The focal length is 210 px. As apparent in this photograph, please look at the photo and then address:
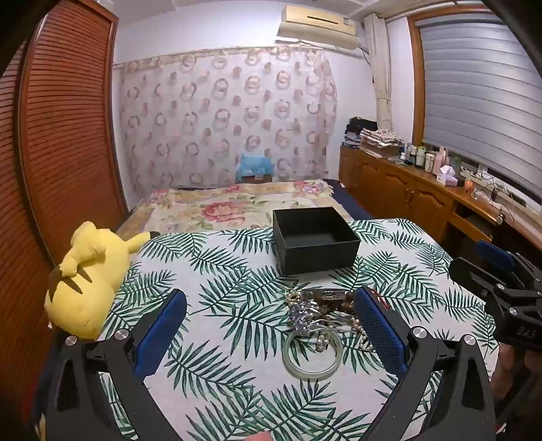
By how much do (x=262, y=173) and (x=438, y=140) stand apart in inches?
69.79

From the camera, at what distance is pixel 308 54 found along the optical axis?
1.57 m

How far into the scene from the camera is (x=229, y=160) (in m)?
2.06

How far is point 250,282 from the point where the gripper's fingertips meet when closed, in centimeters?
20.0

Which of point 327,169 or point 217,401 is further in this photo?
point 327,169

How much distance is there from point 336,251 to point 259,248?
5.84 inches

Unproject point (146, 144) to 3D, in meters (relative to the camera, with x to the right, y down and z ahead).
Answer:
(-1.297, -0.902, 1.751)

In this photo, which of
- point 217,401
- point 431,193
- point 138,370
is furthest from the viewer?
point 431,193

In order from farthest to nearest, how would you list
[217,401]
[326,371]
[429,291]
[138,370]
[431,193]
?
[431,193]
[429,291]
[326,371]
[217,401]
[138,370]

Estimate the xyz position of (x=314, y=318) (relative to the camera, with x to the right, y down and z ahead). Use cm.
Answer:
(5.5, 11.0, 24.3)

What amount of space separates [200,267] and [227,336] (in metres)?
0.15

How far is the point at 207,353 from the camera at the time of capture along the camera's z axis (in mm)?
214

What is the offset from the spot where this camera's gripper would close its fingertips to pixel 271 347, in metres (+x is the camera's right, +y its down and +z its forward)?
(0.001, 0.108, 0.096)

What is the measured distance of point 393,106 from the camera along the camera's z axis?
63.94 inches

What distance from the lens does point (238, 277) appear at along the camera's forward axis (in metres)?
0.33

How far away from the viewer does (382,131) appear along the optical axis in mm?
1664

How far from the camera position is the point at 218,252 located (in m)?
0.39

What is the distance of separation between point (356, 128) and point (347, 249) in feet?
6.77

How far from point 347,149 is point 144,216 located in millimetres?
2035

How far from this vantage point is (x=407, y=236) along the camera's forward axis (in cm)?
42.7

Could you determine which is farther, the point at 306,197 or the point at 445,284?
the point at 306,197

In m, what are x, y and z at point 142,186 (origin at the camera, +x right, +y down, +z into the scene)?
(-1.424, -0.490, 1.968)

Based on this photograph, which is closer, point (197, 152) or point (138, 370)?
point (138, 370)

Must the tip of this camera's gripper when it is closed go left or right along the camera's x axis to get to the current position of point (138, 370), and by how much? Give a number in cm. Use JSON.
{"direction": "left", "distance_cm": 4.7}

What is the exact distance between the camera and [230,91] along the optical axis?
170.1 centimetres

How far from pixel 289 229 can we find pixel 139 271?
31.0 cm

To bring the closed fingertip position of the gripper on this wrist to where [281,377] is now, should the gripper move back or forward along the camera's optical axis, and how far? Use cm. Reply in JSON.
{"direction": "forward", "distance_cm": 6.1}
